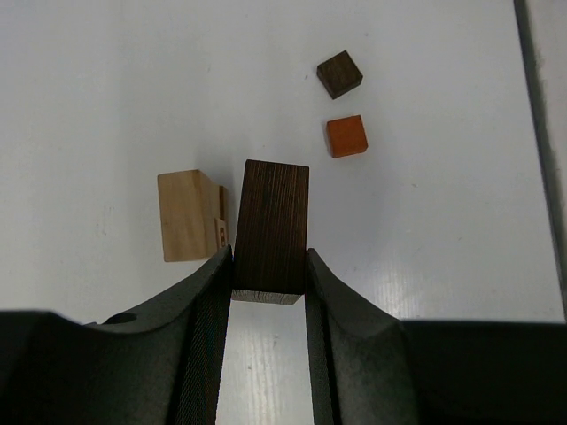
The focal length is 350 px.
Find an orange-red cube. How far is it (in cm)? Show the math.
Pixel: (346, 135)
Edges: (342, 117), (350, 155)
Size in pixels = √((350 - 342)² + (155 - 117)²) = 39 px
Physical size ≈ 3.3 cm
Depth = focal length × physical size / size in pixels = 350 × 3.3 / 39 = 29.6 cm
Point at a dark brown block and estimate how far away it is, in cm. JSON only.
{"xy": [271, 226], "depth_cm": 14.8}
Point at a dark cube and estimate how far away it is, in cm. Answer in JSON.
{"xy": [339, 73], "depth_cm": 29.9}
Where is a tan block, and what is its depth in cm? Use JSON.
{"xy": [188, 215], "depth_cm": 22.9}
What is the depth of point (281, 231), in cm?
14.8
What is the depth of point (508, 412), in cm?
3.0
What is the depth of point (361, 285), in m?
0.293
